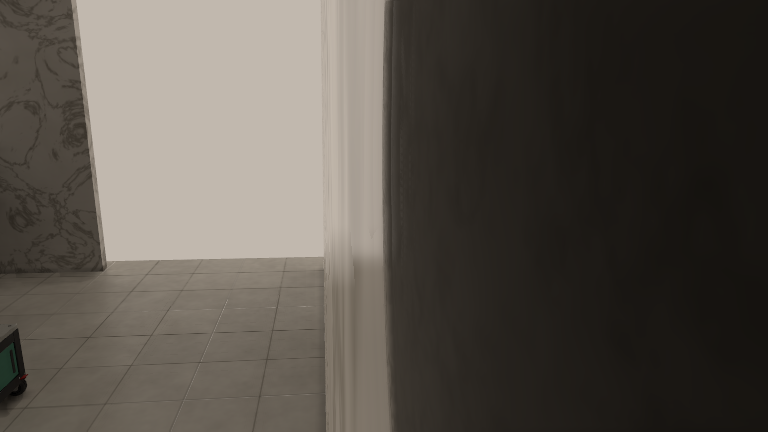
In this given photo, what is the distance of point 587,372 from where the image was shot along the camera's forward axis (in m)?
0.168

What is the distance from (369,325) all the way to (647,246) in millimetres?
129

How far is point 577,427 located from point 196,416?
7.054ft

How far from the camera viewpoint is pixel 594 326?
0.535 feet

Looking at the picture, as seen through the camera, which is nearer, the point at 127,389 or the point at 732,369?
the point at 732,369

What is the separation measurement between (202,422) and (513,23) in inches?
83.37

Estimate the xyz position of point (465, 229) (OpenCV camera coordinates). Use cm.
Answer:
(4.7, 0.8, 30.9)

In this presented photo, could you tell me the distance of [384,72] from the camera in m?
0.696

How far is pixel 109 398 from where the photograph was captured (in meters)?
2.155

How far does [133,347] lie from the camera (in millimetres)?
2568

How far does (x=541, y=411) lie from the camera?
204 mm

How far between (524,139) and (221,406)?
217.1cm

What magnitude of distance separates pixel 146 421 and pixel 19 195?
7.154 feet

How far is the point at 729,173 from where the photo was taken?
10.8 cm

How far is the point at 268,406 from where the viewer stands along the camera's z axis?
2.120 metres

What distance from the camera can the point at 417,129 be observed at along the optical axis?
0.461 meters

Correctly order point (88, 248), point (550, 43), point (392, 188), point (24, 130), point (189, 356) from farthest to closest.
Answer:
point (88, 248), point (24, 130), point (189, 356), point (392, 188), point (550, 43)

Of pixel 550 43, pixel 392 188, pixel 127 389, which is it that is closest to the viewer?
pixel 550 43

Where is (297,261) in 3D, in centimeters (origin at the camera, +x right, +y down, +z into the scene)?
(-62.3, 32.8, 383.5)

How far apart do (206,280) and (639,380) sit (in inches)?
139.32

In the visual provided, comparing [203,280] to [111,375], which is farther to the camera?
[203,280]

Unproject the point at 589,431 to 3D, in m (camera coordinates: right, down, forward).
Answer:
(0.064, 0.068, 0.167)
